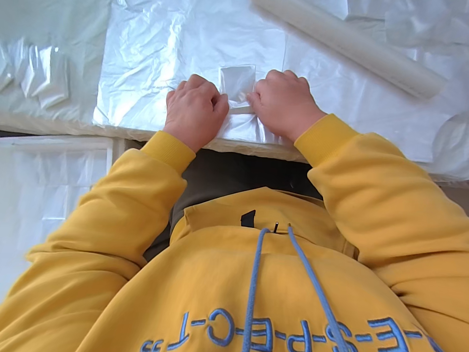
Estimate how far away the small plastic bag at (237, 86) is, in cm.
36.0
